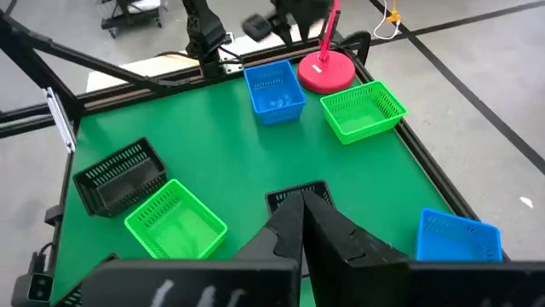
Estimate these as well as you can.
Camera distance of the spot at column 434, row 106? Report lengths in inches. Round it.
69 in.
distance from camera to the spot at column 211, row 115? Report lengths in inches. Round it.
27 in.
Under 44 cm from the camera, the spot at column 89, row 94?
No.
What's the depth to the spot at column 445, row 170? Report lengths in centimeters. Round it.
147 cm.
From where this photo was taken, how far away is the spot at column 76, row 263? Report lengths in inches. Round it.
19 in.
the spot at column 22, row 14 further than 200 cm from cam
Yes.
